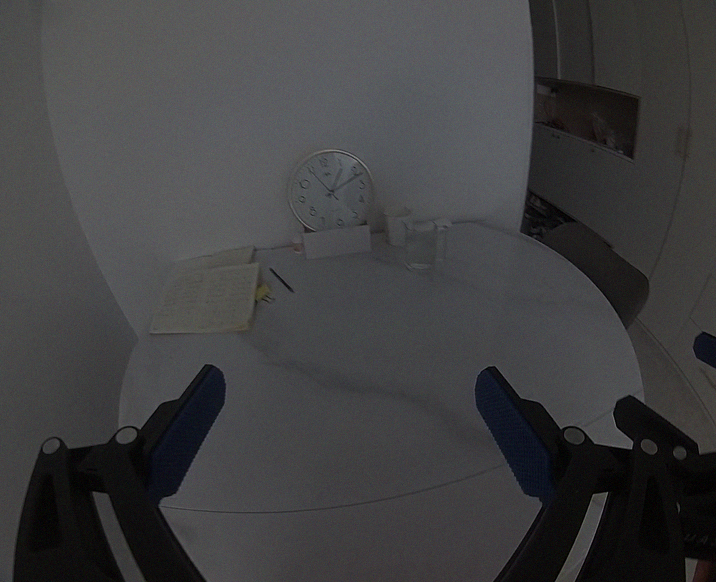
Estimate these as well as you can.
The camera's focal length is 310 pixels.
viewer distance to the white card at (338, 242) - 88.6 cm.
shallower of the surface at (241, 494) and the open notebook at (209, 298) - The surface at (241, 494).
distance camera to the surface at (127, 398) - 51.5 cm.
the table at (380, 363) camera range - 58.6 cm.
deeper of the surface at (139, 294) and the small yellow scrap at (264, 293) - The surface at (139, 294).
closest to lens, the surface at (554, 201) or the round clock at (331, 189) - The round clock at (331, 189).
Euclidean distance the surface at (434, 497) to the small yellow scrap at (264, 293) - 61.3 cm.
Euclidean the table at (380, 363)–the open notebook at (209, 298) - 46.6 cm.
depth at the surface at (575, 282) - 72.8 cm.
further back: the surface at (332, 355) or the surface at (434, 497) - The surface at (332, 355).
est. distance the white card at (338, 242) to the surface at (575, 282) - 70.3 cm.
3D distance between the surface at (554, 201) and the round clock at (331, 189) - 228.8 cm.
